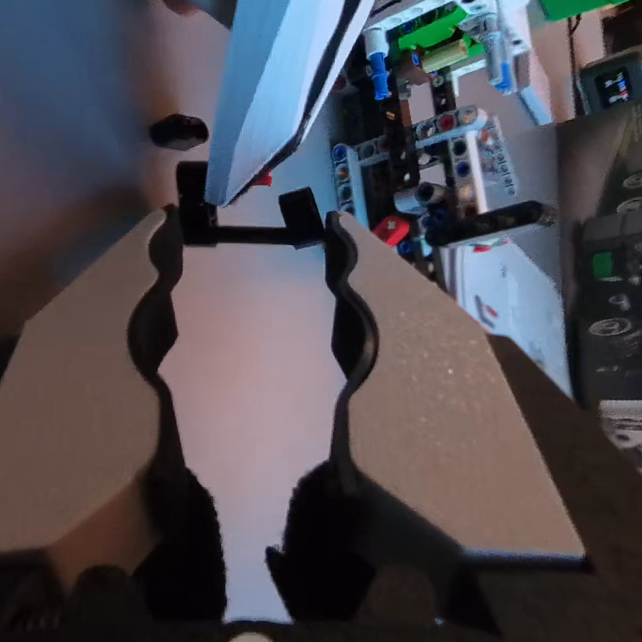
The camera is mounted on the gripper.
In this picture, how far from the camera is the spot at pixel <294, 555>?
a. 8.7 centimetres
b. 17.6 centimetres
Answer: b
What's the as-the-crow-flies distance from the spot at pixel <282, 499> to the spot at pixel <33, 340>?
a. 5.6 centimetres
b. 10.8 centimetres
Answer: b
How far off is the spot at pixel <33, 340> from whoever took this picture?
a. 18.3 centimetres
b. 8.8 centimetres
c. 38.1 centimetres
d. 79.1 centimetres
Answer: b
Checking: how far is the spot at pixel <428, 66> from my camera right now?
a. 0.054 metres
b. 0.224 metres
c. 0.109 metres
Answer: b
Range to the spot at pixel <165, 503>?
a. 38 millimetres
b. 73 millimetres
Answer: b
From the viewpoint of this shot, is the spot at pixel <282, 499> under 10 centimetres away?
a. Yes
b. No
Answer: b
